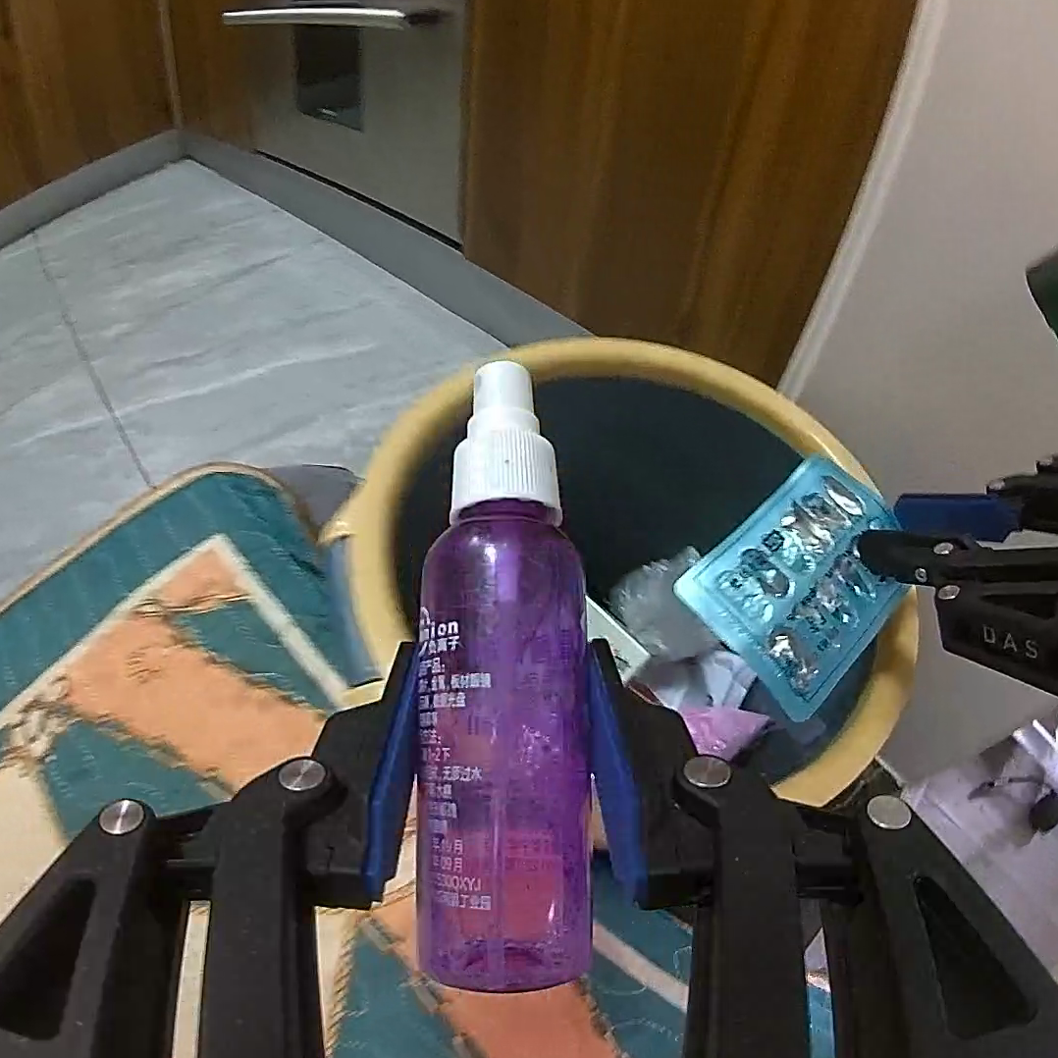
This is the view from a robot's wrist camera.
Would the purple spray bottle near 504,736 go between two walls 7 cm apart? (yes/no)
Yes.

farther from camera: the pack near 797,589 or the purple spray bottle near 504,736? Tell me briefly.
It's the pack.

